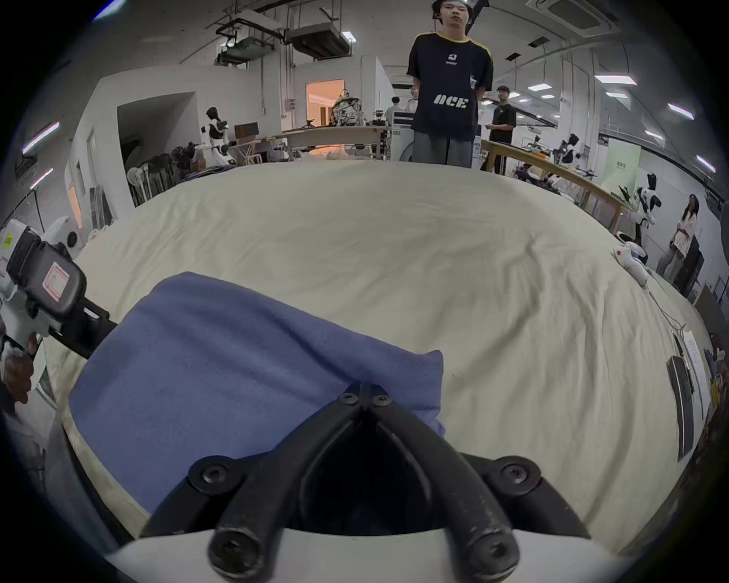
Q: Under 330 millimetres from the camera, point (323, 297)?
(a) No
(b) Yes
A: b
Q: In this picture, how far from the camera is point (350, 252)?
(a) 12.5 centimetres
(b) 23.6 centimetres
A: b
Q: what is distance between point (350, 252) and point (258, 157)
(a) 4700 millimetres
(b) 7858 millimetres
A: a
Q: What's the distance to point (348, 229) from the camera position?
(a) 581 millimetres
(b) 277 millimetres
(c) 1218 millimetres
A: b
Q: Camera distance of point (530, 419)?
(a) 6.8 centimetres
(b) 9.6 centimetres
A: b
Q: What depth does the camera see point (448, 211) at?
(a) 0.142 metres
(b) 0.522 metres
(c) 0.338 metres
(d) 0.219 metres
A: c
